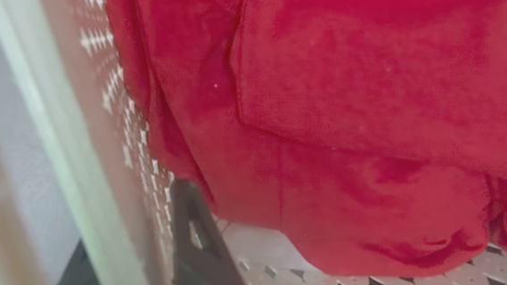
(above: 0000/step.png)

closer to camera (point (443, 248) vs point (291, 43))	Point (291, 43)
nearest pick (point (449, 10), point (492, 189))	Point (449, 10)
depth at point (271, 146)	17.7 cm
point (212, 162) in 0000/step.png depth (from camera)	17.7 cm
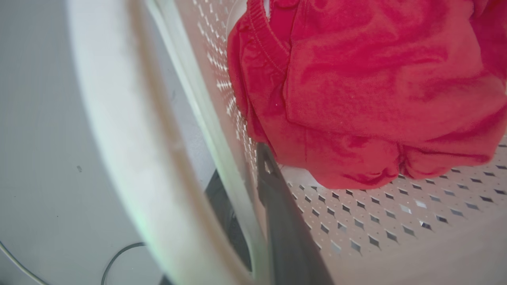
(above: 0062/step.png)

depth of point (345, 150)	17.9 cm
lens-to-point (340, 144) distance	18.1 cm
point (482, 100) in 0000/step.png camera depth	16.6 cm
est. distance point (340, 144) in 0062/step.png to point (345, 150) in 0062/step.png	0.8 cm
